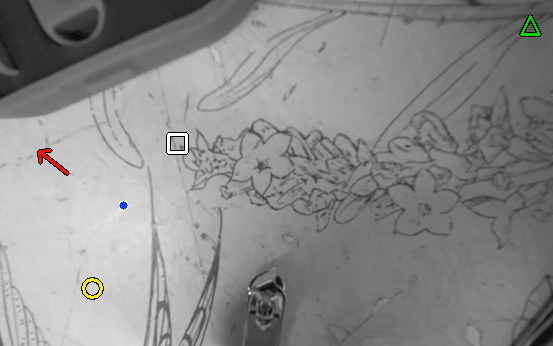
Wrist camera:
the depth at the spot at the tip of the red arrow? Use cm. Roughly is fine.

9 centimeters

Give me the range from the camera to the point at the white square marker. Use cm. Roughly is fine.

9 centimeters

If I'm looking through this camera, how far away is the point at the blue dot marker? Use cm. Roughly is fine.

10 centimeters

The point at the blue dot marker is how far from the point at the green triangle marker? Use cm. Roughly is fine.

13 centimeters

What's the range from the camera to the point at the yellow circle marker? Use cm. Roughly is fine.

10 centimeters

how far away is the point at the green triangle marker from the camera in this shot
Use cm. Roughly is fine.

9 centimeters

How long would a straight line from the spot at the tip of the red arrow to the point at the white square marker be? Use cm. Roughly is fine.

5 centimeters

